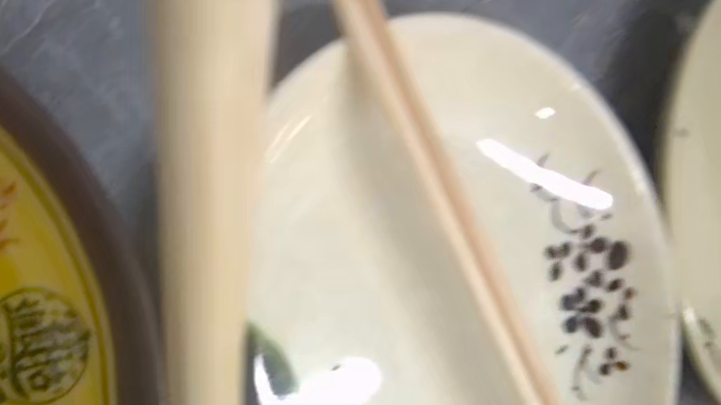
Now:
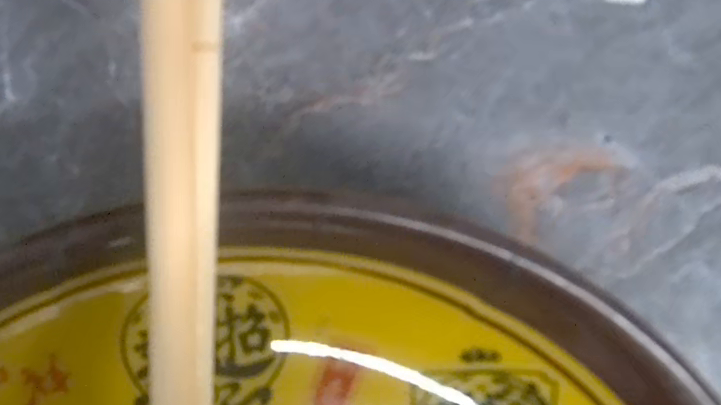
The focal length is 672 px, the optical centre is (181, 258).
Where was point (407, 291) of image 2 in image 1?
out of view
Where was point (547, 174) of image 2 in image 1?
out of view
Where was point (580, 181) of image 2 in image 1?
out of view
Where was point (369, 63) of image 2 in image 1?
out of view
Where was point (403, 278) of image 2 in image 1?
out of view
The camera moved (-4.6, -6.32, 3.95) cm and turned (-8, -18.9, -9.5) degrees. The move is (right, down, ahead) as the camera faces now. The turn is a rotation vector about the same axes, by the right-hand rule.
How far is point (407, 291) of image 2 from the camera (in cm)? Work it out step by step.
Same point in image 1: out of view, so can't triangulate
Depth by eye ≈ 8.3 cm
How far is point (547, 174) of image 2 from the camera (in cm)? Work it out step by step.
Same point in image 1: out of view, so can't triangulate
Depth by eye ≈ 9.3 cm
